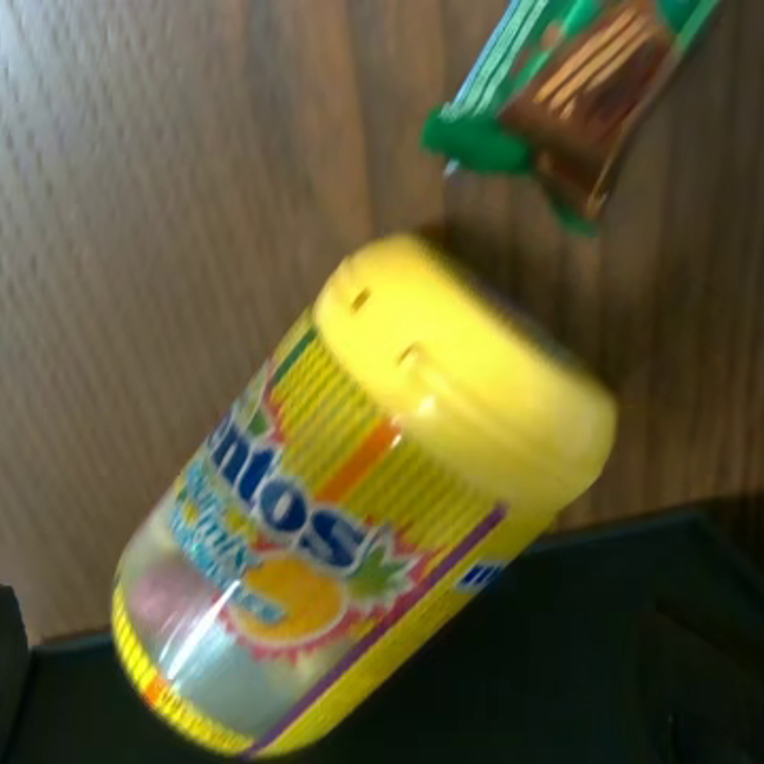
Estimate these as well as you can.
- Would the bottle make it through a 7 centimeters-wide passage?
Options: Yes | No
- Yes
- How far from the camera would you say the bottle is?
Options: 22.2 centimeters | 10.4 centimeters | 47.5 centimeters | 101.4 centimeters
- 10.4 centimeters
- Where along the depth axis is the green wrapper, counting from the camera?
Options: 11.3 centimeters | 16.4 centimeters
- 11.3 centimeters
